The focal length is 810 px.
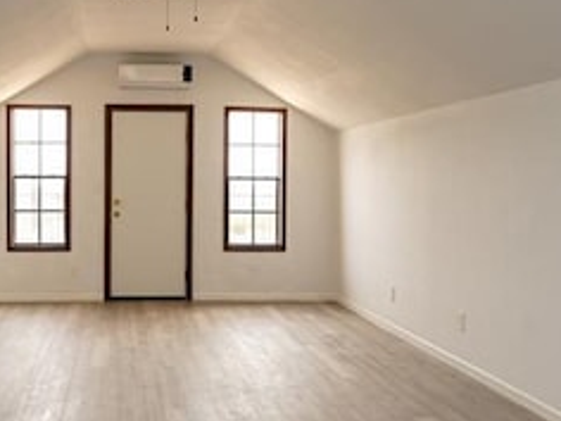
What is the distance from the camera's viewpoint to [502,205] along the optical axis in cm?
519

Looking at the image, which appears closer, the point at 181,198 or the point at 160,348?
the point at 160,348

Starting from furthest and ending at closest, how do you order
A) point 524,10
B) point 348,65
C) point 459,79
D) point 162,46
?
point 162,46, point 348,65, point 459,79, point 524,10

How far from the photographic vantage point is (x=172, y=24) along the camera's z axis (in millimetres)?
7194

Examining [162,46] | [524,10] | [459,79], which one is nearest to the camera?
[524,10]

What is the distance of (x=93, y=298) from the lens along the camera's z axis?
8.65 m

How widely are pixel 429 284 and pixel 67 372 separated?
2.86 metres

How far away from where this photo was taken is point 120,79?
852 cm

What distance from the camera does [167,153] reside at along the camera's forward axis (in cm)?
879

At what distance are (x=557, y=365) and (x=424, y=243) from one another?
2171 mm

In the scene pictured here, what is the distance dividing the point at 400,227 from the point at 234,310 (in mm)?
2138

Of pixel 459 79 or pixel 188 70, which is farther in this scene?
pixel 188 70

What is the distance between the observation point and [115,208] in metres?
8.67

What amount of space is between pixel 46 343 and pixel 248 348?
5.36 feet

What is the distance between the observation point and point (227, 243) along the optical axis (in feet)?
29.3

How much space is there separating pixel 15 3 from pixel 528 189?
3400 mm

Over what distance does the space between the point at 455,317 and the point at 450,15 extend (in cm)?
236

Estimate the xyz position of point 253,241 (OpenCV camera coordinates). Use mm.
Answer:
(-323, 354, 9040)

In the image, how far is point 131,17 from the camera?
6878 mm

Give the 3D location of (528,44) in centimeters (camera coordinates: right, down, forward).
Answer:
(126, -85, 428)

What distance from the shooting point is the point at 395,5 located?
474 cm

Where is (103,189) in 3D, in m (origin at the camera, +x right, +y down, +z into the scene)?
(-1.93, -0.23, 8.64)

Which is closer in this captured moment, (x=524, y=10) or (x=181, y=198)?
(x=524, y=10)
